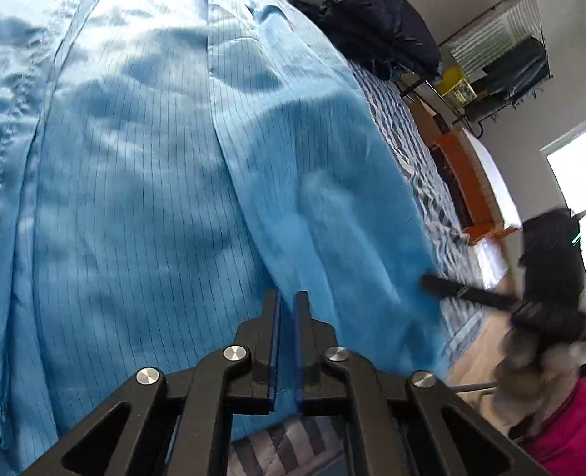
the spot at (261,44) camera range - 230 millimeters.
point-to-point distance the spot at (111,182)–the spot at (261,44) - 207 millimeters.
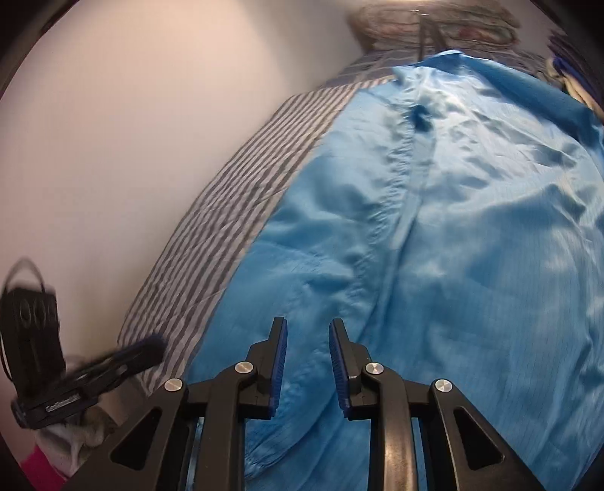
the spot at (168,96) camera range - 293 millimeters.
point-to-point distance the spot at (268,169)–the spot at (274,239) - 142 millimeters.
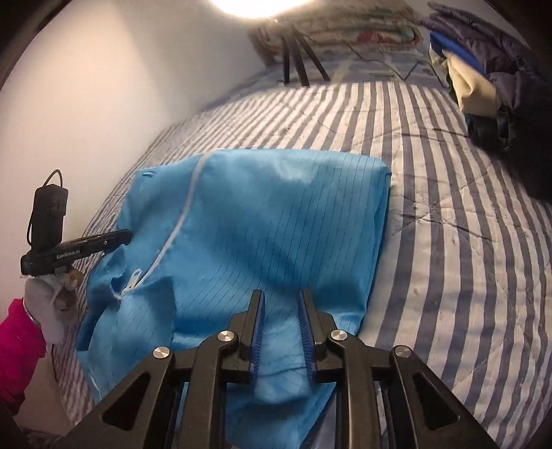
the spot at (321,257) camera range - 121 millimeters.
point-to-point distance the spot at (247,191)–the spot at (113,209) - 395 millimeters.
